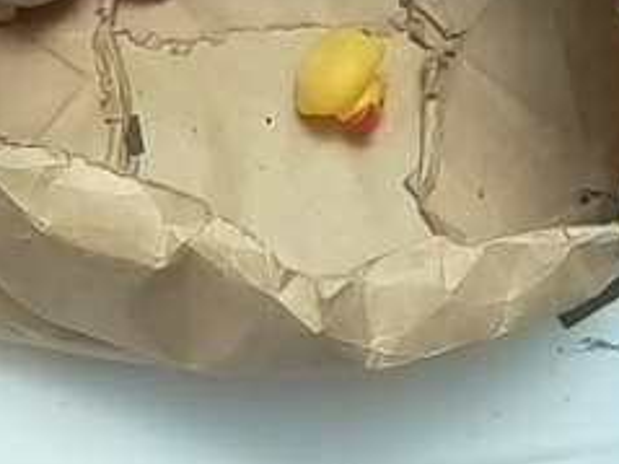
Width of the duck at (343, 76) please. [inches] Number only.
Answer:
1.1
